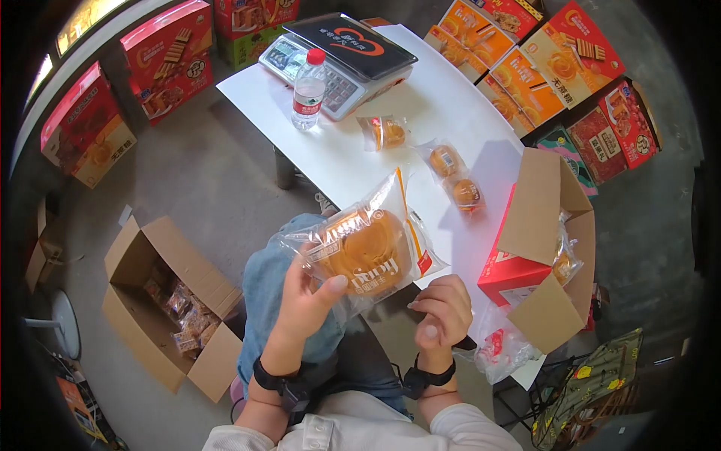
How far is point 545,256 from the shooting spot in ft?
1.084

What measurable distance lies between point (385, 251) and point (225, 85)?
2.063 feet

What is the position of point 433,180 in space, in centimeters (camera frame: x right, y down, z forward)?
(19.1, -10.0, 56.4)

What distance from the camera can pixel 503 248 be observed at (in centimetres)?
38.7

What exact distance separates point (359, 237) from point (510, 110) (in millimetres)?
1293

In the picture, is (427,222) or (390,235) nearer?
(390,235)

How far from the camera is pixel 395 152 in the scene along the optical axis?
0.545m

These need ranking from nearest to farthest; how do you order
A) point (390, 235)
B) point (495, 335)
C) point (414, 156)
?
point (390, 235) < point (495, 335) < point (414, 156)

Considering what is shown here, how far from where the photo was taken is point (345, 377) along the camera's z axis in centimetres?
34.8

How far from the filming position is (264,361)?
0.769 ft

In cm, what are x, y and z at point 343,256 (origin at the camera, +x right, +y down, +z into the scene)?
(-1.2, 2.8, 17.9)

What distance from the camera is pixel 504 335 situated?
0.401 meters

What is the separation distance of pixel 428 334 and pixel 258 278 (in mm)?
245

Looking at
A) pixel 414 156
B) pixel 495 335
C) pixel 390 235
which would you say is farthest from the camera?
pixel 414 156

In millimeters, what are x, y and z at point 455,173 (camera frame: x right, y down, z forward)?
(244, -117, 544)

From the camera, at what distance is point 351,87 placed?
19.05 inches

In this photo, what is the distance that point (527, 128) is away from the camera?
95.5cm

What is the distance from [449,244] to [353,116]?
0.396 meters

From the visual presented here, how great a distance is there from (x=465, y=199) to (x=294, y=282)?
18.86 inches

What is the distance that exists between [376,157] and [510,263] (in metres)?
0.410

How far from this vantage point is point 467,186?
1.714 feet
